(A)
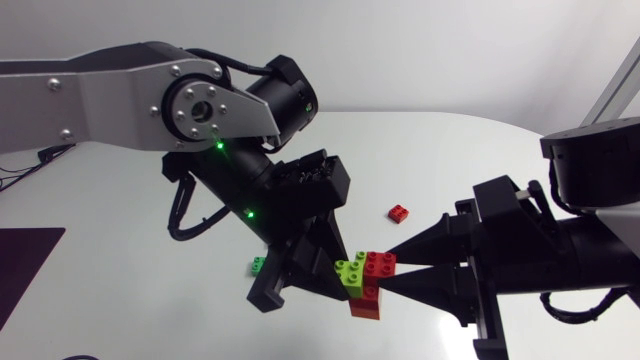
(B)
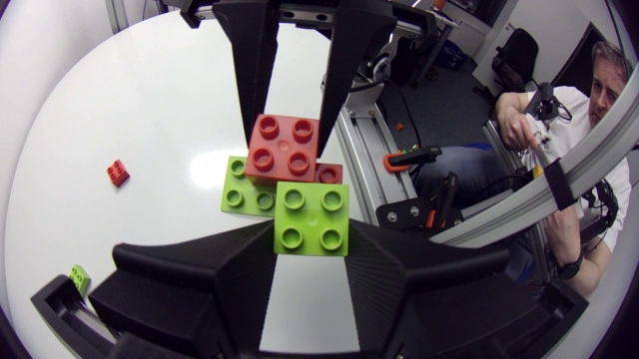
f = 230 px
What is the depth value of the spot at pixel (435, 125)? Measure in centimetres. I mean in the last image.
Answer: approx. 155.9 centimeters
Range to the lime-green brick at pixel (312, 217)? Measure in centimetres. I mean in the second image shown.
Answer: approx. 9.4 centimeters
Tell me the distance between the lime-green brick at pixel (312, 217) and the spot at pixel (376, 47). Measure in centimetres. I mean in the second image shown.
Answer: approx. 9.8 centimeters
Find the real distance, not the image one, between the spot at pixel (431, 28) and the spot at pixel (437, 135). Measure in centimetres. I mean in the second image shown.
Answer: approx. 166.3 centimeters
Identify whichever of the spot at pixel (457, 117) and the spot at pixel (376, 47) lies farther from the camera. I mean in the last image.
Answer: the spot at pixel (457, 117)
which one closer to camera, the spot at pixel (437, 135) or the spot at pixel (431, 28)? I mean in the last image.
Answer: the spot at pixel (431, 28)
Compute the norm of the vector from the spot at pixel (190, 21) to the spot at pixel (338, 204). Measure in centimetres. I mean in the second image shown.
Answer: approx. 14.3 centimeters
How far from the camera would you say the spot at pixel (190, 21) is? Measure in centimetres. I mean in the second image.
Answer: approx. 11.2 centimeters
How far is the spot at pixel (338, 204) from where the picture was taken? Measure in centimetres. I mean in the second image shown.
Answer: approx. 9.4 centimeters
